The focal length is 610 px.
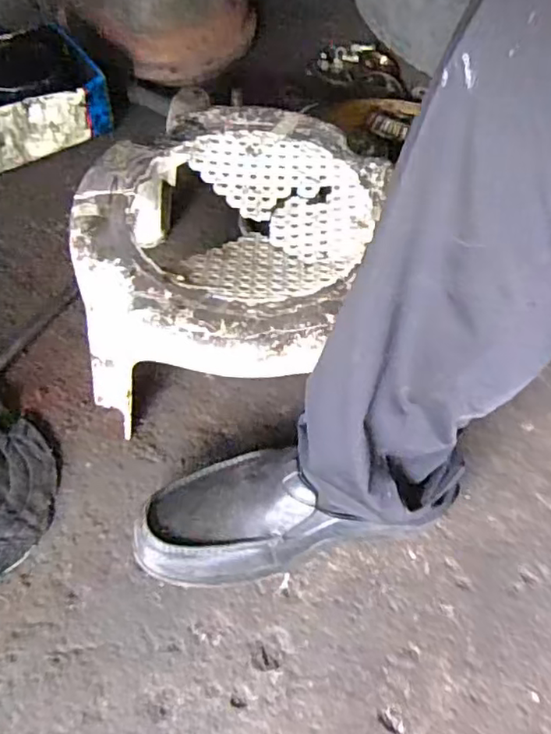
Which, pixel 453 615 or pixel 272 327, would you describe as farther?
pixel 453 615

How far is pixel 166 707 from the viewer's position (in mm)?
516

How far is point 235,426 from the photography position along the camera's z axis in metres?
0.666

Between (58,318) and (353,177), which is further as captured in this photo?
(58,318)

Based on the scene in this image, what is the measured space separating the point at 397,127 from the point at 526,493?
509mm

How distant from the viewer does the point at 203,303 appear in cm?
50.4

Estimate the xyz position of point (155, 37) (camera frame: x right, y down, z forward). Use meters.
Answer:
(-0.192, -0.527, 0.945)

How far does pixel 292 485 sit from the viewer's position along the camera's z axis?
0.534 meters

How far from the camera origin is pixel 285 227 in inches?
23.32

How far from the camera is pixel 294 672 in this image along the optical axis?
0.541 meters

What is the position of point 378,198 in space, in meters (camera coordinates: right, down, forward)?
(0.099, -0.165, 0.587)

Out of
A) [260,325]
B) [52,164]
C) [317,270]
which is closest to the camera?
[260,325]

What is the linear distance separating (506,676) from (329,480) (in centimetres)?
25.1

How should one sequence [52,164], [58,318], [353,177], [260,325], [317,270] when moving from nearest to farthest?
[260,325] < [317,270] < [353,177] < [58,318] < [52,164]

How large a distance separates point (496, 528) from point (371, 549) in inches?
5.08

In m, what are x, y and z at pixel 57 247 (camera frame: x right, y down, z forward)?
(-0.288, -0.159, 0.792)

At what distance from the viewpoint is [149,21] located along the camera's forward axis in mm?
937

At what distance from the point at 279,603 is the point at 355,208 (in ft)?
1.234

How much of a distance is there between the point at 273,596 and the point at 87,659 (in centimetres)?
16.8

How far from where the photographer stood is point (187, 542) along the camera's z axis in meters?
0.533

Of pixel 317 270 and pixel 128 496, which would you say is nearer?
pixel 317 270

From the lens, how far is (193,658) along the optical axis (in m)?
0.539

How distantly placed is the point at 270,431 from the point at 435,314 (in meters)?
0.351
